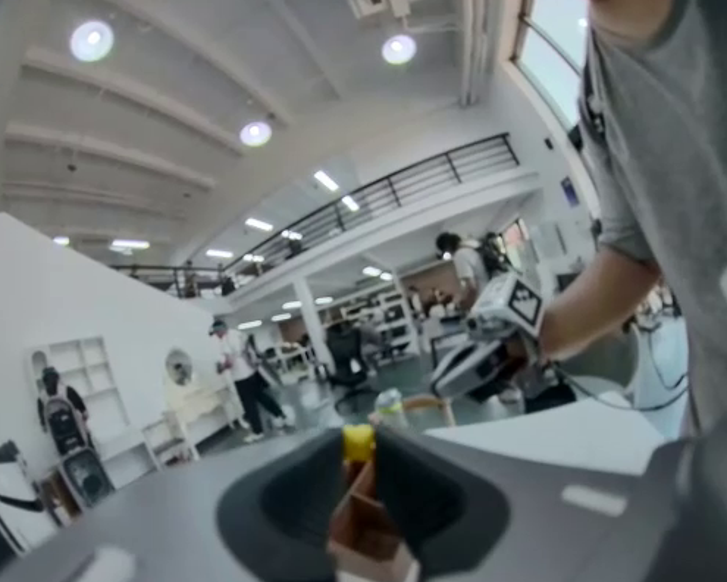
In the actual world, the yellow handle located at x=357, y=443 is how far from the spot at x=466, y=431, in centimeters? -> 58.6 centimeters.
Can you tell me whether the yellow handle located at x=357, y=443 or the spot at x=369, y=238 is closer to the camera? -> The yellow handle located at x=357, y=443.
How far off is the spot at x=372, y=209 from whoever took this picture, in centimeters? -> 433.4 centimeters.
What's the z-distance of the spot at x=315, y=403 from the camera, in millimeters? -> 3284 millimeters.
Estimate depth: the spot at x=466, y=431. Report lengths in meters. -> 0.500 meters.
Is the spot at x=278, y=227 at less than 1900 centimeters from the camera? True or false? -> True.
